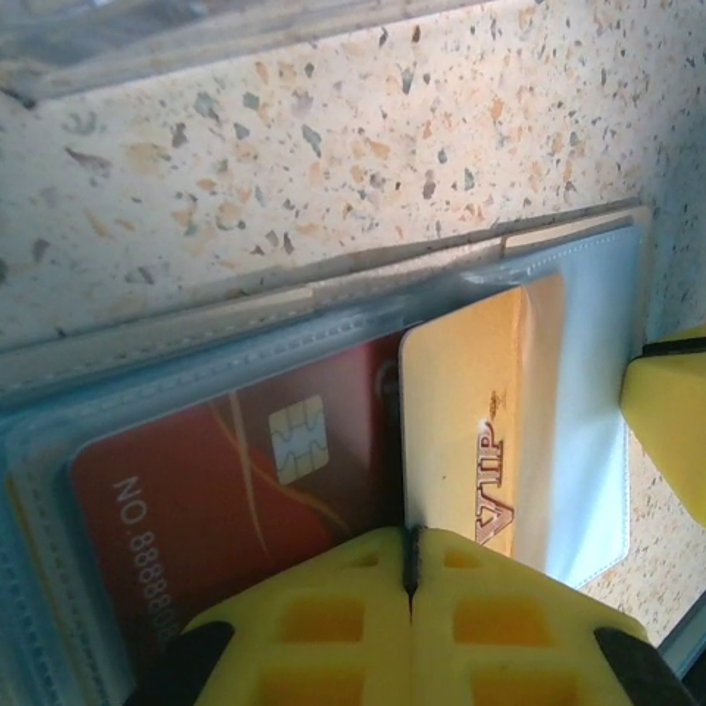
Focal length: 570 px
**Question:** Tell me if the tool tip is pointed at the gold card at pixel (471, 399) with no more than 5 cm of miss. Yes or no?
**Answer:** yes

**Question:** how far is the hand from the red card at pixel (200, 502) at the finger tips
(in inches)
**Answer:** 1.5 in

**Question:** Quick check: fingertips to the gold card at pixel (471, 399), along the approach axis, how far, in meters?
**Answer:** 0.019 m

